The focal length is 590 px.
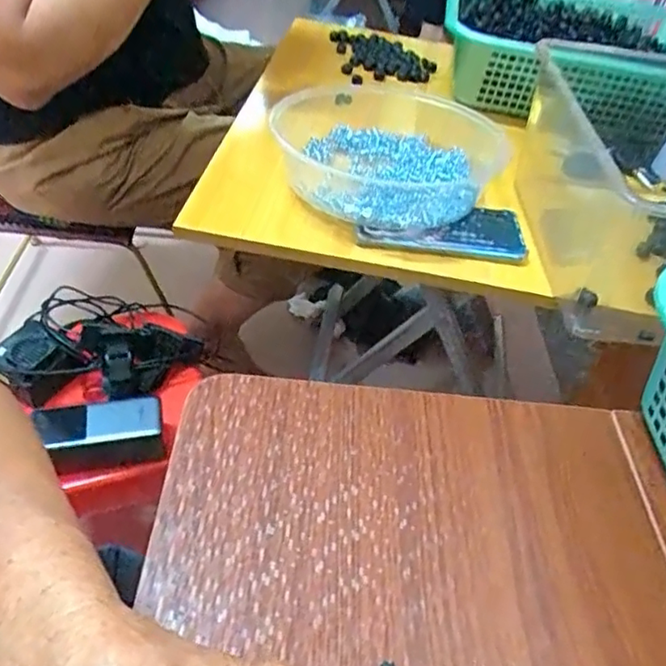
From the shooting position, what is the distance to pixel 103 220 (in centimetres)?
78.1

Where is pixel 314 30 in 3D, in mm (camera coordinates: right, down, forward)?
(-33, -523, 1025)

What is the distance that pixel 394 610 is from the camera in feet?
0.97

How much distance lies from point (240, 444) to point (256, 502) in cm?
4.0

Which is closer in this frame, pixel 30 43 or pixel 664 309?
pixel 664 309

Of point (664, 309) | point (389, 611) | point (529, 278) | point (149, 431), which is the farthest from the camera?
point (149, 431)

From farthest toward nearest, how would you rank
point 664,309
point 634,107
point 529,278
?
1. point 634,107
2. point 529,278
3. point 664,309

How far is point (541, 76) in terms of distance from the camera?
0.75 metres

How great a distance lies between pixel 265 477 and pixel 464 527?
0.379 ft

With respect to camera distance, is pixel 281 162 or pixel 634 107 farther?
pixel 281 162

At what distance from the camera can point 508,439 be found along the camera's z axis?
37.1cm

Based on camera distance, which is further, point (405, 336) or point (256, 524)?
point (405, 336)

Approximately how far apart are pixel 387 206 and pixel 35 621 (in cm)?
45.9

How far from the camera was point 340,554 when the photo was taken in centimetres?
31.6

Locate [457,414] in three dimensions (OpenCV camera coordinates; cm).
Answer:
(7.9, 5.2, 37.9)

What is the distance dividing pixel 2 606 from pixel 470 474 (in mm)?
242

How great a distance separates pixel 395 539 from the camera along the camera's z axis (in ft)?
1.06

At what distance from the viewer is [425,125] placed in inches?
28.06

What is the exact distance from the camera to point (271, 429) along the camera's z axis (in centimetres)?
36.5

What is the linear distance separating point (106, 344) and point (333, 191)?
0.980ft

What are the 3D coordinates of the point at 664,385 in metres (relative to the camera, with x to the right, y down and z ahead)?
(0.206, 0.033, 0.368)

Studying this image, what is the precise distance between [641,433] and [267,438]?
0.24 metres

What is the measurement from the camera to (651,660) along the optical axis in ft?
0.98
